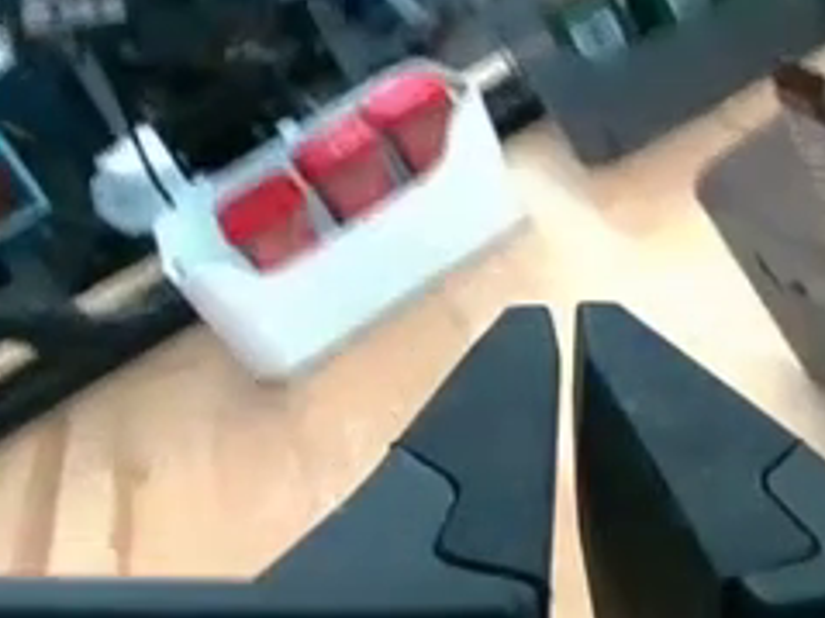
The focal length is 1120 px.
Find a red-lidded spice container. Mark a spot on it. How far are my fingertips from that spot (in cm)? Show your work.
Where the fingertips would meet: at (557, 345), depth ≈ 10.9 cm
Red-lidded spice container: at (350, 167), depth ≈ 60.8 cm
Forward = object depth - fingertip depth = 60.8 - 10.9 = 49.9 cm
Right of the fingertips ≈ -6.4 cm
Down from the fingertips ≈ -1.2 cm
Total distance = sqrt(forward^2 + right^2 + down^2) = sqrt(49.9^2 + (-6.4)^2 + (-1.2)^2) = 50.3 cm
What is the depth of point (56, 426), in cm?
70.0
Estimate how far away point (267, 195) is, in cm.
61.6
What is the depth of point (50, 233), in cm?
273.3
